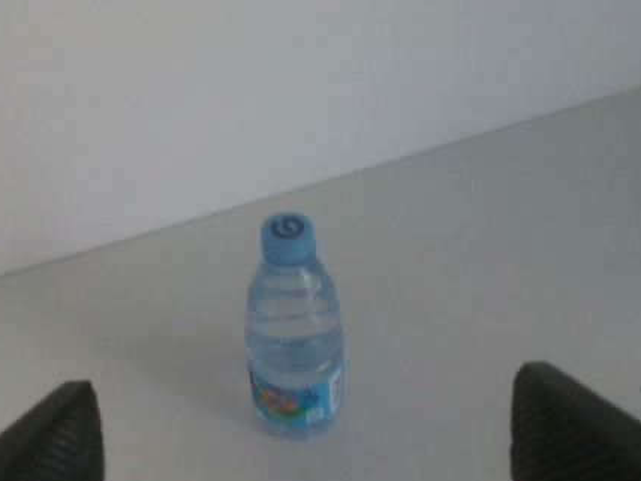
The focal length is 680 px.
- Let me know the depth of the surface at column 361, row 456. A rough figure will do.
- 45 centimetres
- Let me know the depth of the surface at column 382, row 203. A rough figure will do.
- 67 centimetres
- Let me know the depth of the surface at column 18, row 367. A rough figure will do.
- 52 centimetres
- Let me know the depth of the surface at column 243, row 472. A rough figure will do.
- 45 centimetres
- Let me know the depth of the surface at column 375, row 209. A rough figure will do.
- 66 centimetres
